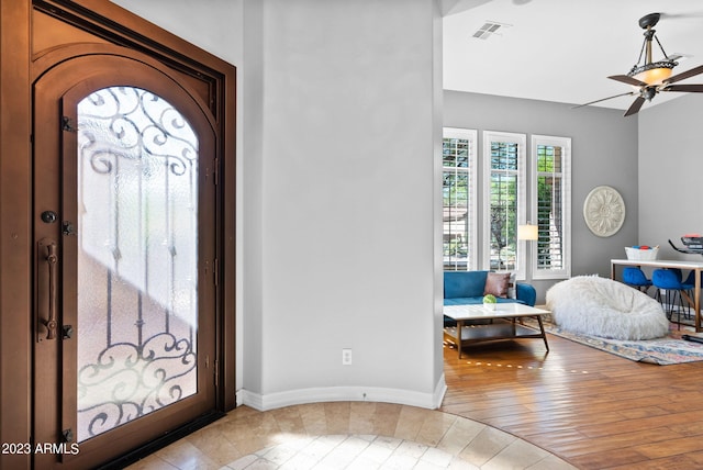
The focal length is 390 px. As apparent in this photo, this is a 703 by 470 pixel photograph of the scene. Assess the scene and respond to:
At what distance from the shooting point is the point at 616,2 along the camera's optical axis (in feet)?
12.5

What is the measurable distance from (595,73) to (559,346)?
385 centimetres

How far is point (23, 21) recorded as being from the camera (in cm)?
171

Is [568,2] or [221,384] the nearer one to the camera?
[221,384]

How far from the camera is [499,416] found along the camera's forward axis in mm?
2732

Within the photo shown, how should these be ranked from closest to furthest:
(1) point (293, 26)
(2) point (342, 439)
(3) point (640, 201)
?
1. (2) point (342, 439)
2. (1) point (293, 26)
3. (3) point (640, 201)

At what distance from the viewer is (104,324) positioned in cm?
210

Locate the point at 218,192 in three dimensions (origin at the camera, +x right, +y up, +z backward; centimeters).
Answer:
(-94, 30, -275)

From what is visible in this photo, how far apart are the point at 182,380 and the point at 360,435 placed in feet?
3.93

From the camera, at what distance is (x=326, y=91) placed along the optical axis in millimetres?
2906

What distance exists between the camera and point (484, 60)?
514 cm

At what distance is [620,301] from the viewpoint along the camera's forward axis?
5230 millimetres

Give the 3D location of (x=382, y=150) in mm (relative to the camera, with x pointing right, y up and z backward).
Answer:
(235, 630, -2932)

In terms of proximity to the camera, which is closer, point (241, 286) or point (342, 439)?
point (342, 439)

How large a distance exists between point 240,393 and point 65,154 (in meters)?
1.94

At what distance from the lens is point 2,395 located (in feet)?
5.44

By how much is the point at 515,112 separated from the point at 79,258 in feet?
21.5

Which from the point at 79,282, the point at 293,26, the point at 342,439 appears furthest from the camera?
the point at 293,26

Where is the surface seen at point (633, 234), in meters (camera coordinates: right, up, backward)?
(5.22, 0.01, -7.23)

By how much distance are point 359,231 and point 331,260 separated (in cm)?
31

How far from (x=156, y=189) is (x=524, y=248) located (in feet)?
19.5

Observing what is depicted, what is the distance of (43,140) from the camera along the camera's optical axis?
1817mm

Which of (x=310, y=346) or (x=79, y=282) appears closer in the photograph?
(x=79, y=282)
